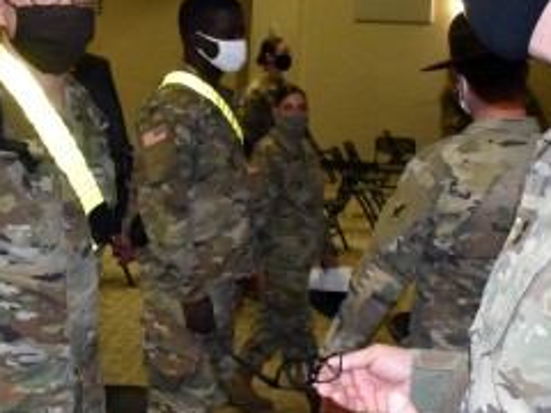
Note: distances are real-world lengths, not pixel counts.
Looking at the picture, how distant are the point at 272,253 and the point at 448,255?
2.41 metres

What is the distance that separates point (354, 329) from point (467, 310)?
301mm

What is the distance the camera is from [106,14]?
13.2m

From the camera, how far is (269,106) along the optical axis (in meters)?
6.45

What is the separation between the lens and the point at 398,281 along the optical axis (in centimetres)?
300

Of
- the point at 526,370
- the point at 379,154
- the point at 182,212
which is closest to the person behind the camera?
the point at 526,370

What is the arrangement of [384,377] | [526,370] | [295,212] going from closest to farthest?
[526,370] < [384,377] < [295,212]

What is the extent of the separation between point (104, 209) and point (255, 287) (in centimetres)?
236

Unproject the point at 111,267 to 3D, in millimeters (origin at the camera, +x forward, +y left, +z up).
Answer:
(8573, 1288, -478)

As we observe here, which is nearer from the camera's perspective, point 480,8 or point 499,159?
point 480,8

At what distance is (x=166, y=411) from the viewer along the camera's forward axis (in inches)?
151

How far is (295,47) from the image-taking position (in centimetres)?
1275

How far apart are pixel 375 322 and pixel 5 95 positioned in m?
1.15

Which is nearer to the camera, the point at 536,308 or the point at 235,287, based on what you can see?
the point at 536,308

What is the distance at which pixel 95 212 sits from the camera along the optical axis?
100 inches

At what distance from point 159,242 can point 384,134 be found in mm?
8981

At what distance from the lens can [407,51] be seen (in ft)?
42.3

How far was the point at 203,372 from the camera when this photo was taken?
3.88 metres

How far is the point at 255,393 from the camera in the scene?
5.51 metres

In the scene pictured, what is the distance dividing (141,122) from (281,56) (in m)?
3.21

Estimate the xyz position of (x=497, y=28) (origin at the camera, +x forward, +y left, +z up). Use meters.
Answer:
(1.45, -0.28, 0.23)

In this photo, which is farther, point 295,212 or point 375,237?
point 295,212

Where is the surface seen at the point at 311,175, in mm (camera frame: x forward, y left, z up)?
(5444, -170, 152)
